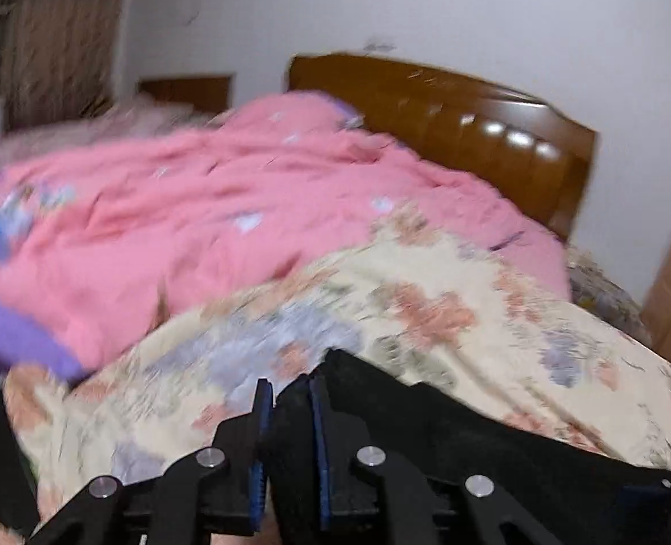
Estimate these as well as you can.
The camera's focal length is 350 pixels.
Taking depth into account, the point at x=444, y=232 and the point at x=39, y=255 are 24.0 inches apart.
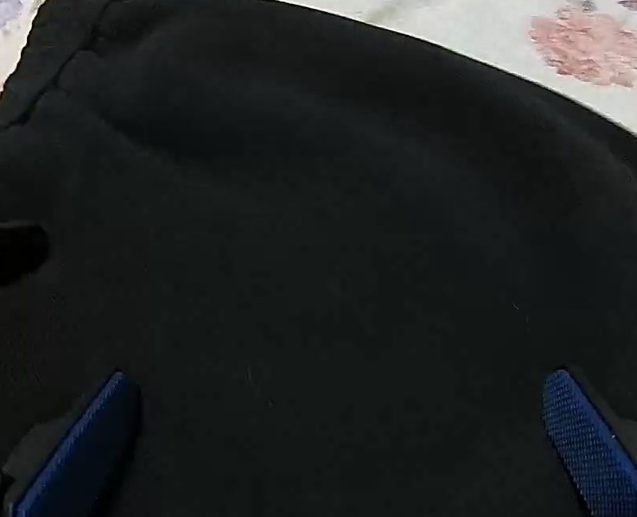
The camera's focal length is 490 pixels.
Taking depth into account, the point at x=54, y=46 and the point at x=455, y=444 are 8.6 inches apart.
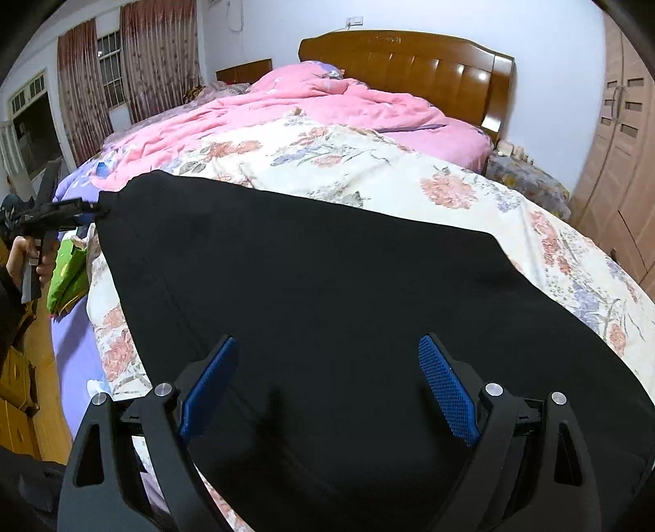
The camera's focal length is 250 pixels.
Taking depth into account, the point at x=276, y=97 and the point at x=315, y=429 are 54.0 inches apart.
